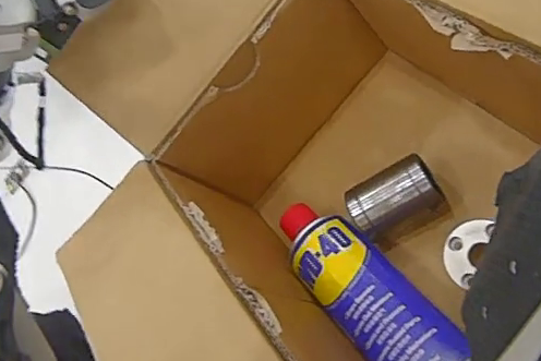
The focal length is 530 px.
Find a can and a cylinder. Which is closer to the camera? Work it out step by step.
Can: pixel (380, 319), depth ≈ 38.0 cm
Cylinder: pixel (396, 206), depth ≈ 42.8 cm
Comparison: 38.0 < 42.8
Closer to the camera: can
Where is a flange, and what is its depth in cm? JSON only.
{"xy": [467, 242], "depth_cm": 40.3}
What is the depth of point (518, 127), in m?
0.421
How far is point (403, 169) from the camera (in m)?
0.437
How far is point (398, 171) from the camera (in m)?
0.439
